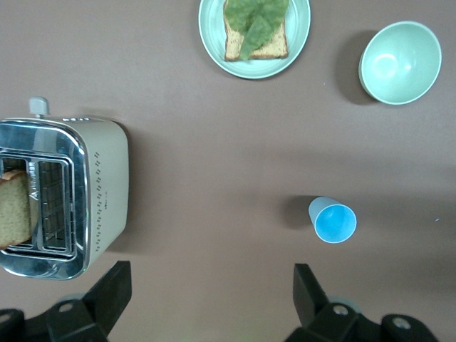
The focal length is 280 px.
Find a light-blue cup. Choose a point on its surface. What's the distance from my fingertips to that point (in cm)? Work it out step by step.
Where the fingertips would meet: pixel (212, 278), depth ≈ 16.4 cm
Light-blue cup: pixel (333, 220), depth ≈ 55.9 cm
Ahead = object depth - fingertip depth = 55.9 - 16.4 = 39.5 cm
Right of the fingertips ≈ 21.9 cm
Down from the fingertips ≈ 3.2 cm
Distance = √(ahead² + right² + down²) = √(39.5² + 21.9² + 3.2²) = 45.3 cm
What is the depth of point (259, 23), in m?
0.474
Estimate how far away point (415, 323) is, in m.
0.095
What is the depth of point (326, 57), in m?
0.521
